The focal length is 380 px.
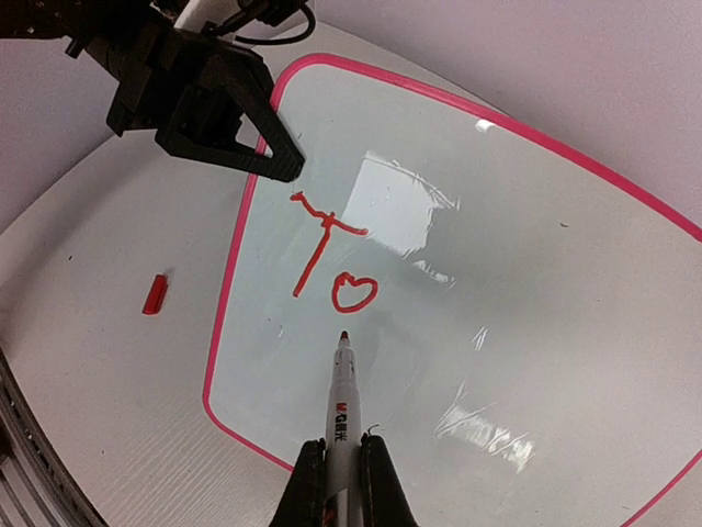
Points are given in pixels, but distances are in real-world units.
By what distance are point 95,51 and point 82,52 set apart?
25.8 centimetres

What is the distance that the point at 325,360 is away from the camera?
236 mm

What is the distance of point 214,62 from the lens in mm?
174

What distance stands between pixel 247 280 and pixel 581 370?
8.46 inches

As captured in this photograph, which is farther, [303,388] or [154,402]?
[154,402]

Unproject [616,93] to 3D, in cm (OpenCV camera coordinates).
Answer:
(36.4, -22.7, 37.7)

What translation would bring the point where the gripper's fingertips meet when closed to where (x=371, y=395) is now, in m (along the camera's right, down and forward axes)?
(0.018, 0.032, 0.137)

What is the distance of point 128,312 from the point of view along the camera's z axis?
341 millimetres

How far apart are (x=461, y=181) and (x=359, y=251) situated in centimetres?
6.8

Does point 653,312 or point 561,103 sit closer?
point 653,312

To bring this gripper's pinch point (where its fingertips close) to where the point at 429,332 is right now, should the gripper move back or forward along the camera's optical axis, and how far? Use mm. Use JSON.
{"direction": "forward", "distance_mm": 115}

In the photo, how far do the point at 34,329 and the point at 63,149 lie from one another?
0.252m

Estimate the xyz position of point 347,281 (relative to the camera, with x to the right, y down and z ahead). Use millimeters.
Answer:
(2, 10, 217)

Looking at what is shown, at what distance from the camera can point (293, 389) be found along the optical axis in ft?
0.815

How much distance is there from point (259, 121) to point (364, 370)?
159 millimetres

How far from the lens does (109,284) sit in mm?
353

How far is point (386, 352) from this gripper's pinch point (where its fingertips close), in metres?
0.130

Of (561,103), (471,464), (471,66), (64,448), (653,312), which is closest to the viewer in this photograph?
(653,312)

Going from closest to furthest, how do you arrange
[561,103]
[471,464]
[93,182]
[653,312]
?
[653,312] → [471,464] → [93,182] → [561,103]

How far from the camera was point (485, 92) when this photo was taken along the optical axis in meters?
0.534

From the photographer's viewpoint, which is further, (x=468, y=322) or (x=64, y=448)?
(x=64, y=448)

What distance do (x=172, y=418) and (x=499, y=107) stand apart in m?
0.609

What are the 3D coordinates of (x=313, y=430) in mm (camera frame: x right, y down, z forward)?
(-22, 119, 250)

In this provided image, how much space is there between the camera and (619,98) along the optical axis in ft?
1.243

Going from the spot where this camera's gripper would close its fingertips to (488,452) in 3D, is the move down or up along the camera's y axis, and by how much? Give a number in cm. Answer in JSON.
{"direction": "down", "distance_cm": 7.1}

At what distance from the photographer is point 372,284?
8.37 inches

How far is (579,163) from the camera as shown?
0.502 feet
